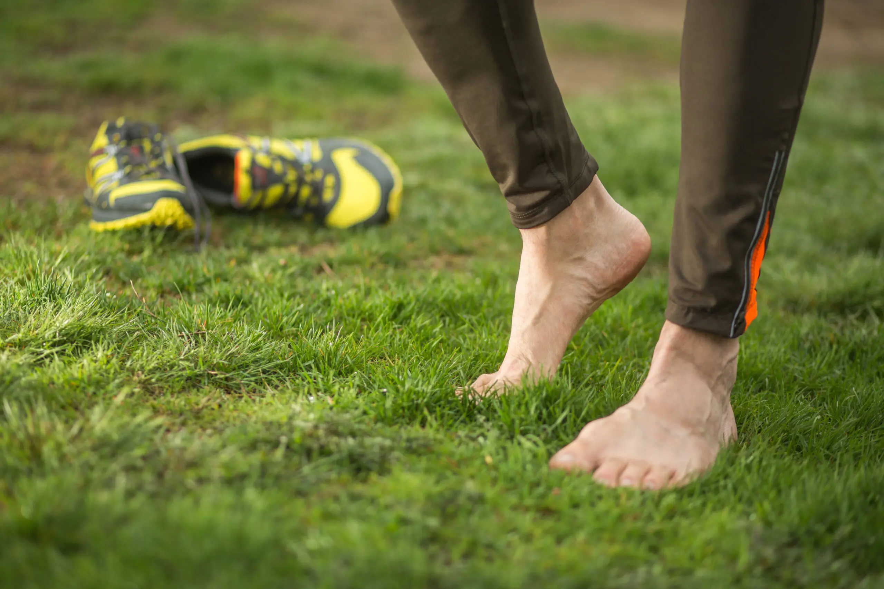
Q: In this picture, how far from the camera is the pant cuff at pixel (556, 199)?
[A] 386 mm
[B] 722 mm
A: B
Q: How wide is the running shoe at pixel (298, 177), for grasping purposes?
[A] 47 mm
[B] 205 mm
[C] 98 mm
A: C
Q: What would the running shoe at pixel (298, 177) measure tip to tip?
[A] 136 mm
[B] 283 mm
A: B
